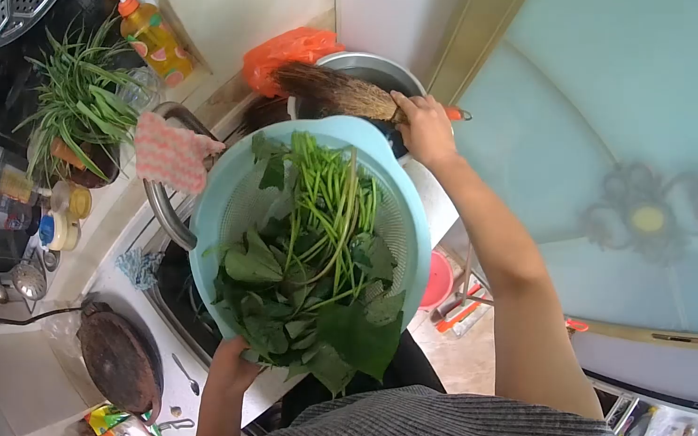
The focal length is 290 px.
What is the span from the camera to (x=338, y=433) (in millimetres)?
213

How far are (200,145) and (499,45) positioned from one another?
442mm

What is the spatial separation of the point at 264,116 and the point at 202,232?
0.35 m

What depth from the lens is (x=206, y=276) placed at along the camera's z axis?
36.5cm

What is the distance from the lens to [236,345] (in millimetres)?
323

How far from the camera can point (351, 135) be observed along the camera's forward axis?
31.0 cm

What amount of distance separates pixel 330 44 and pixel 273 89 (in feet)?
0.54

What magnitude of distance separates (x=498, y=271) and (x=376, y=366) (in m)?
0.18

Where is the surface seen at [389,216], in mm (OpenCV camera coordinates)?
(54, -1, 382)

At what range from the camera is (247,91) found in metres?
0.61

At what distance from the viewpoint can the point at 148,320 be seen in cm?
58.1

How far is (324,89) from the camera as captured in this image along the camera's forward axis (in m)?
0.45

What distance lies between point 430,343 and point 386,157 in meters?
1.23

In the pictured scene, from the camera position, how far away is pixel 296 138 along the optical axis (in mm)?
334

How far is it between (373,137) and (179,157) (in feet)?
0.74

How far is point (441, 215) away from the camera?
2.120 ft

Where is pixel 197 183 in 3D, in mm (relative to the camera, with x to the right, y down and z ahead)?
(-198, -44, 338)

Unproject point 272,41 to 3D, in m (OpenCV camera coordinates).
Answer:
(-0.154, -0.357, 0.492)
